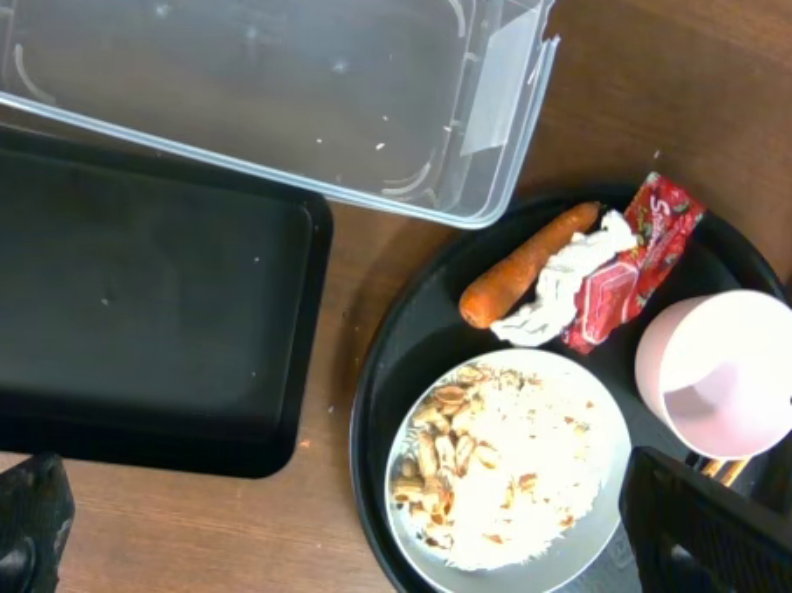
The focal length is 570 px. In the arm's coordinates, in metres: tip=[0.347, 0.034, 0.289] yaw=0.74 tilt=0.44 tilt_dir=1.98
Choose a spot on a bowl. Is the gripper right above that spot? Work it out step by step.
Bowl: at (724, 348)
Spot straight below the gripper: (284, 308)
Gap right in the image ≈ 0.334 m
Gap up in the image ≈ -0.032 m
Image right, in the arm's axes = (cos(yaw), sin(yaw)) = (cos(0.74), sin(0.74)) = (0.738, 0.674)
Image up, in the arm's axes = (-sin(yaw), cos(yaw)) = (-0.674, 0.738)
Move = gap right × image right + gap up × image up = 0.334 × (0.738, 0.674) + (-0.032) × (-0.674, 0.738) = (0.268, 0.202) m
Target = tip + move = (0.347, 0.034) + (0.268, 0.202) = (0.615, 0.236) m
Length of the move = √(0.268² + 0.202²) = 0.336 m
Lined up (within 0.02 m)? 0.336 ≥ 0.02, so no
